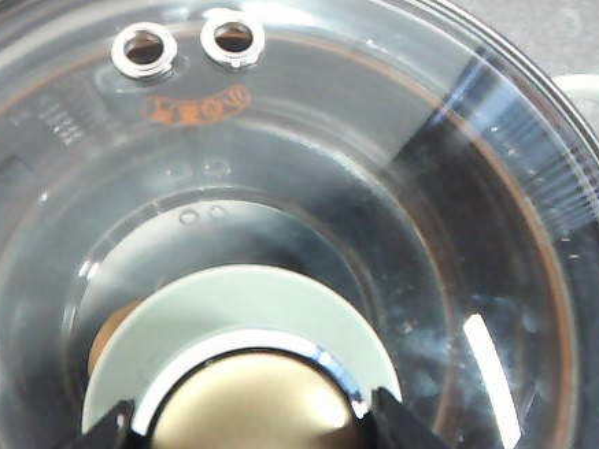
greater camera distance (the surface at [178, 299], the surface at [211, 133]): surface at [211, 133]
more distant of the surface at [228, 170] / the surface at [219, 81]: surface at [228, 170]
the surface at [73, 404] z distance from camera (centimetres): 25.5
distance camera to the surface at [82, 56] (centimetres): 16.5
